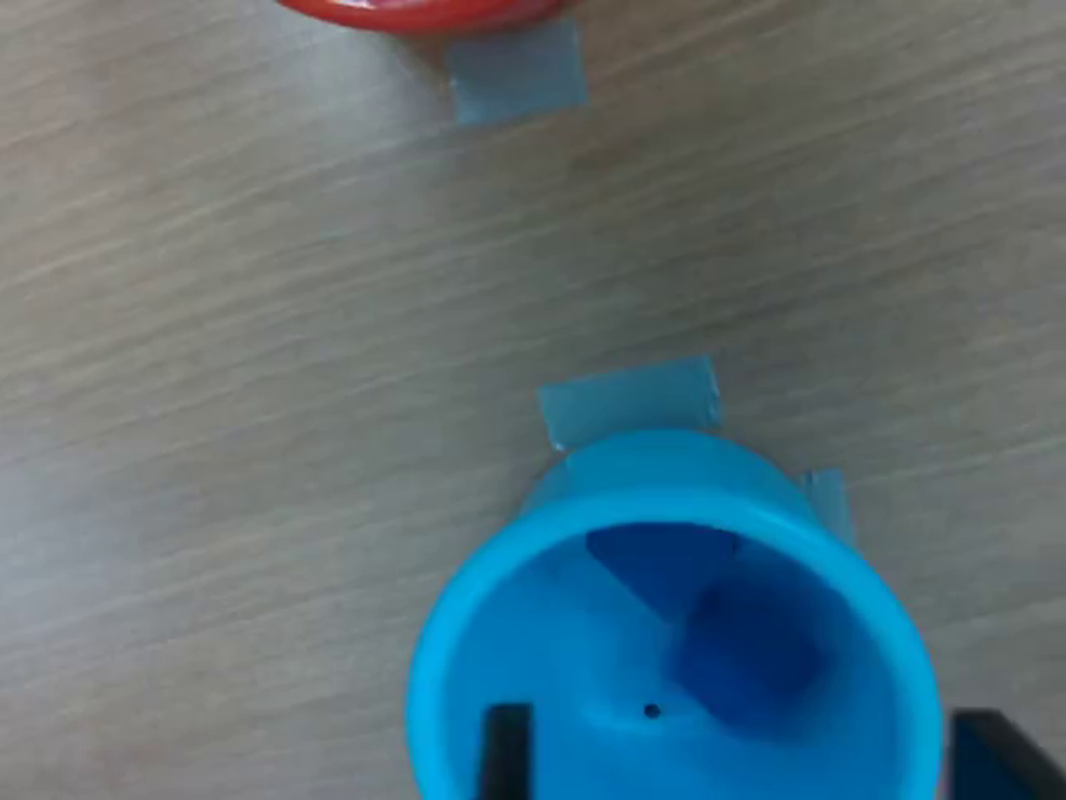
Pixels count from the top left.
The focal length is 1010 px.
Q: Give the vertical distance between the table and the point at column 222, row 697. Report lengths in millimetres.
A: 0
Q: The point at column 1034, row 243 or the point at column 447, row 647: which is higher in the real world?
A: point at column 447, row 647
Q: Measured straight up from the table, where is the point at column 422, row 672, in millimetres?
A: 75
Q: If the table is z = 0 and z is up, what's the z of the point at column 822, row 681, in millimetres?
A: 22
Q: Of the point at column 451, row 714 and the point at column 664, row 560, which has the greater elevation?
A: point at column 451, row 714
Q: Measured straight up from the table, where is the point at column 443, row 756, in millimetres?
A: 72
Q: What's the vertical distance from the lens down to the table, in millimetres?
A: 248
